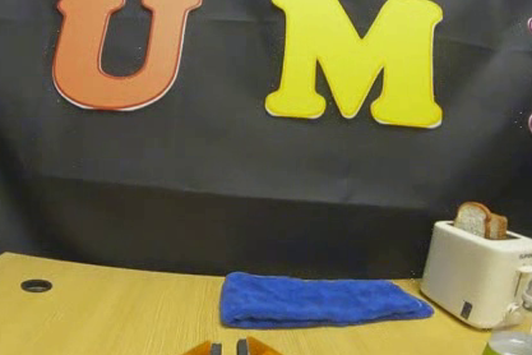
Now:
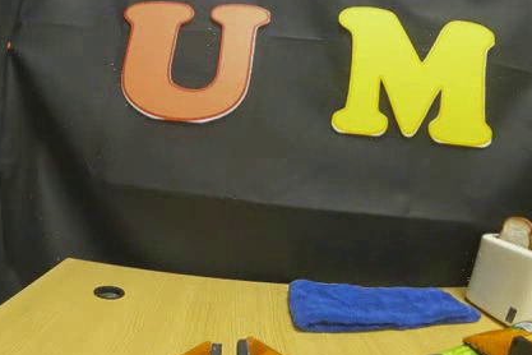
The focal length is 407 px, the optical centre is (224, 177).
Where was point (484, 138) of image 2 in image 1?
[433, 118]
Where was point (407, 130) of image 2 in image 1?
[347, 112]
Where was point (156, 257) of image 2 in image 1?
[91, 250]
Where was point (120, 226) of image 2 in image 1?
[55, 219]
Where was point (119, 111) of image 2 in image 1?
[51, 102]
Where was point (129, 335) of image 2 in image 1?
[44, 328]
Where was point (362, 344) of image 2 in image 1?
[293, 341]
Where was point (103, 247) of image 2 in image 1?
[40, 240]
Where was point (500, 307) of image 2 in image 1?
[455, 301]
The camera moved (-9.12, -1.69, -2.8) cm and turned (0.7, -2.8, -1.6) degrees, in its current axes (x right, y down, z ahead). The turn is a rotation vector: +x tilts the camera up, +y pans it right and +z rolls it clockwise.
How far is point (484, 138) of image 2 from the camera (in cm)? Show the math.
In image 1: (433, 118)
Lens distortion: too large to triangulate
Estimated depth ≈ 69.6 cm
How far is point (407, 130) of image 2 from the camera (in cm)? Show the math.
In image 1: (347, 112)
Lens distortion: too large to triangulate
Estimated depth ≈ 72.0 cm
